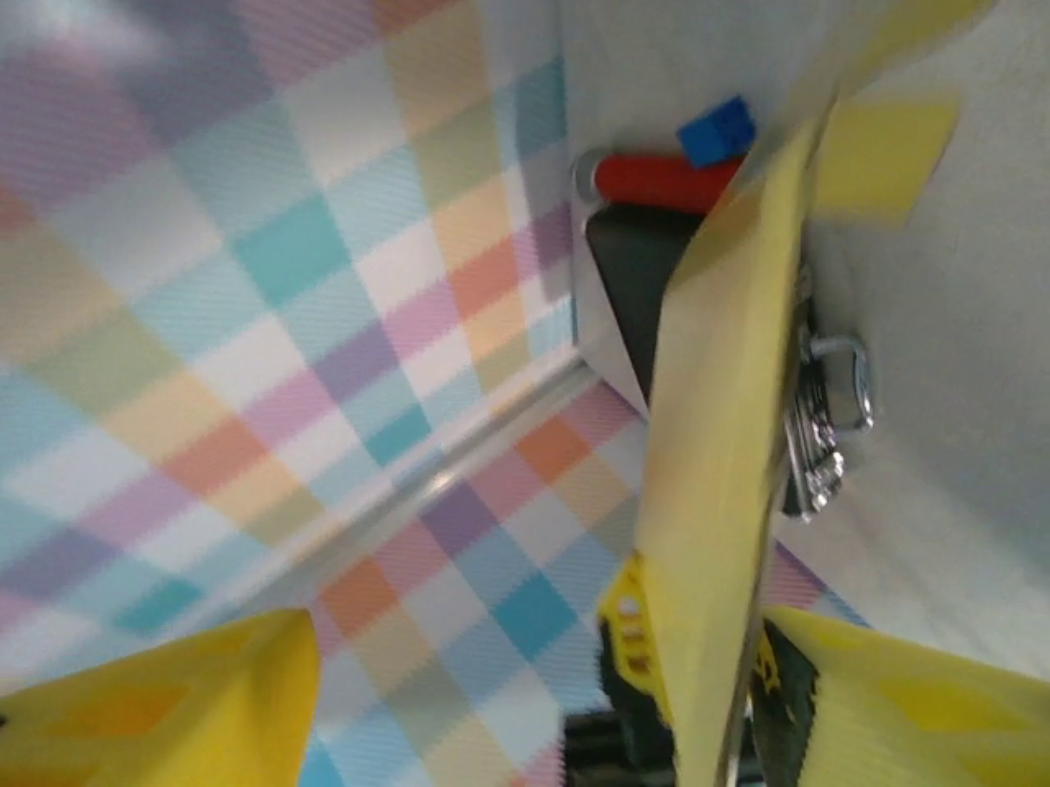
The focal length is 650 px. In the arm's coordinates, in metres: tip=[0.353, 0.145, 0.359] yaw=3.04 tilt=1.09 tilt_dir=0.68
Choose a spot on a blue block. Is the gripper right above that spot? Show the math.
Blue block: at (717, 130)
Spot straight below the gripper: right of the image
Gap right in the image ≈ -0.199 m
Gap up in the image ≈ -0.225 m
Image right, in the arm's axes = (cos(yaw), sin(yaw)) = (cos(3.04), sin(3.04)) = (-0.995, 0.101)
Image up, in the arm's axes = (-sin(yaw), cos(yaw)) = (-0.101, -0.995)
Move = gap right × image right + gap up × image up = -0.199 × (-0.995, 0.101) + (-0.225) × (-0.101, -0.995) = (0.221, 0.204) m
New position = tip + move = (0.353, 0.145) + (0.221, 0.204) = (0.574, 0.349) m
Distance to move = √(0.221² + 0.204²) = 0.301 m
Lined up (within 0.02 m)? 0.301 ≥ 0.02, so no
